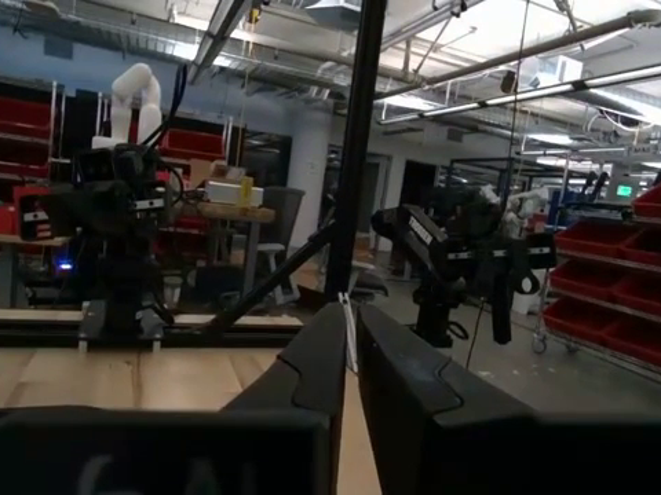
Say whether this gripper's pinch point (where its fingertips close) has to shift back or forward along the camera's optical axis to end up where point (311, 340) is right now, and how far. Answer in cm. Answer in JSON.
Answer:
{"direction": "back", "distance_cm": 2.7}

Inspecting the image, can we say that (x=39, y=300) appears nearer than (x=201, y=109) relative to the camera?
Yes

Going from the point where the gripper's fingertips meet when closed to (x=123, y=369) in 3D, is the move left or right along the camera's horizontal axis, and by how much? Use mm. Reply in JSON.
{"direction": "left", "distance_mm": 303}

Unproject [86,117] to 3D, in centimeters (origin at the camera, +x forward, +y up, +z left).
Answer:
(437.2, 130.3, 244.9)

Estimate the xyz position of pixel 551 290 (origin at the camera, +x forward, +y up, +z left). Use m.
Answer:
(3.700, -0.357, -1.810)

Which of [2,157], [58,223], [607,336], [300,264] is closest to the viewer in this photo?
[58,223]

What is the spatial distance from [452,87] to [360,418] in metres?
5.341

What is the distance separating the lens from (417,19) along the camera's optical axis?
3870 millimetres

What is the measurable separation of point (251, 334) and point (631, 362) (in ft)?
10.789

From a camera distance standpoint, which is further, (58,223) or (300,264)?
(300,264)

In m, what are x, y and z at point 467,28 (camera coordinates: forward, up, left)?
(4.285, 2.089, -1.300)

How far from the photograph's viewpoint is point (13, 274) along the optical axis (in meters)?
2.316

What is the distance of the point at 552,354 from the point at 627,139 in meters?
2.896

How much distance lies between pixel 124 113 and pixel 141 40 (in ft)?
10.836

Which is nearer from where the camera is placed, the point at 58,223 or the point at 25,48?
the point at 58,223

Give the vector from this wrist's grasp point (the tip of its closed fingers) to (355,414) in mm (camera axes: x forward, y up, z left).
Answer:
(489, -205, -28)

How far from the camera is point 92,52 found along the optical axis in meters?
4.759

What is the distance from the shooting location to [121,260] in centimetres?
65.8

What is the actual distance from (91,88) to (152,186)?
5131mm

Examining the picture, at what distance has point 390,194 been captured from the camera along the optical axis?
5.450 metres

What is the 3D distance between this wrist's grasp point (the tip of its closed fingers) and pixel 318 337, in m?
0.027

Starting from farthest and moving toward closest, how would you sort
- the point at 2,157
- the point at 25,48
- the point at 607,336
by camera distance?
the point at 25,48 → the point at 2,157 → the point at 607,336

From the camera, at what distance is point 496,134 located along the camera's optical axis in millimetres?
5623

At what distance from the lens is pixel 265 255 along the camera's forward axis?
2615mm

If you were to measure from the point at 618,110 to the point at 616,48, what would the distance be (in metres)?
0.863

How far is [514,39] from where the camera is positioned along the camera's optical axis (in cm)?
439.1

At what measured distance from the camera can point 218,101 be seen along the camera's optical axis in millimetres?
5281
